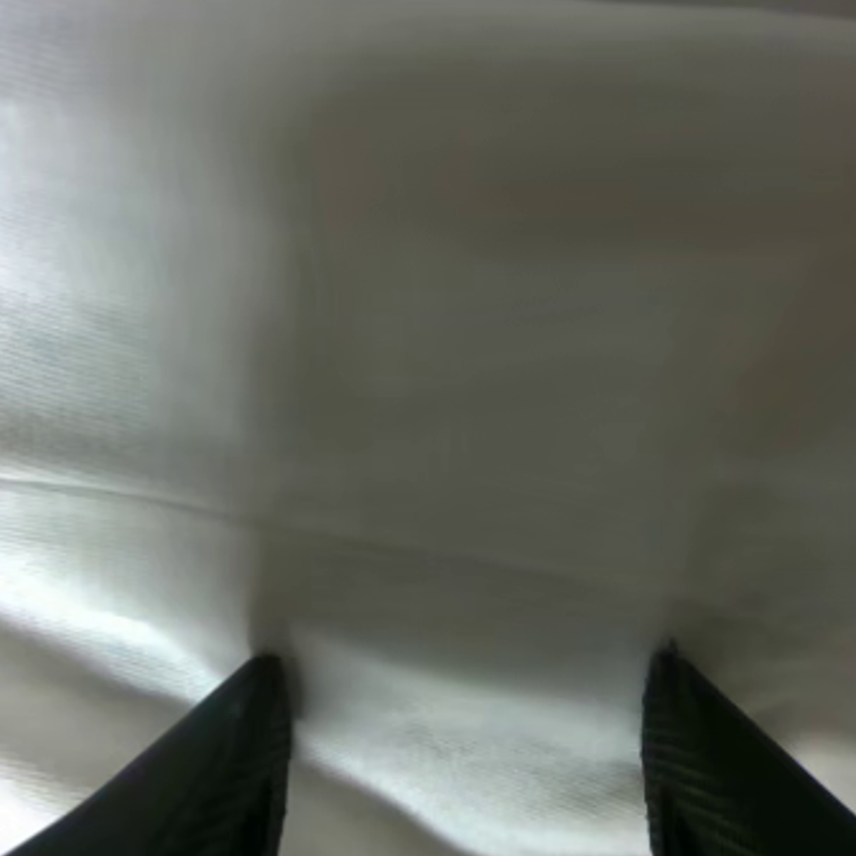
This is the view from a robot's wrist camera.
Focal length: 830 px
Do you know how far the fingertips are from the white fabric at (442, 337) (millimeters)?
45
